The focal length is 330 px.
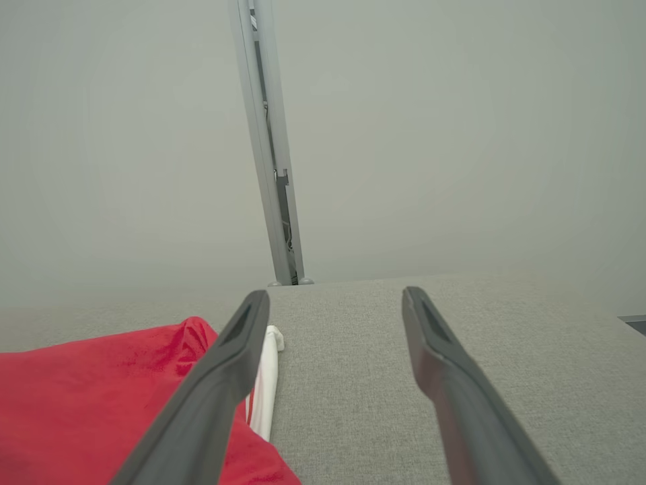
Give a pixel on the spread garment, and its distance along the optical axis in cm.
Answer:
(36, 404), 25.4 cm

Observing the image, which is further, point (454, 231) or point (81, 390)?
point (454, 231)

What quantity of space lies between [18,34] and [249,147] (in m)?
0.475

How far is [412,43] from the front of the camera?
60.1cm

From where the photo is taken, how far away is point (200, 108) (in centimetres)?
65.5

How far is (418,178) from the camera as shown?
692 millimetres

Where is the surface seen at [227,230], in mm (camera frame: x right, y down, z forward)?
(-213, -27, 747)

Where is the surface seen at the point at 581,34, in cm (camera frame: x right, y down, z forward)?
(47.1, -38.1, 57.4)

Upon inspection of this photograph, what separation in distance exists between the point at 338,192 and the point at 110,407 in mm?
553

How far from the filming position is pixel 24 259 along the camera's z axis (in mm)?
782

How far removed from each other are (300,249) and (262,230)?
9.6 cm

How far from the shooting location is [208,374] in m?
0.073

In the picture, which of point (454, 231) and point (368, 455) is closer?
point (368, 455)

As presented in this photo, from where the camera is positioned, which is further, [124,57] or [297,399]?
[124,57]

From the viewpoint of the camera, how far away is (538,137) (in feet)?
2.117

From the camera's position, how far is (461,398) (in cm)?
6.7

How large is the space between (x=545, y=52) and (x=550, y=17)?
5.9cm

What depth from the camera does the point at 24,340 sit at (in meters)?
0.409
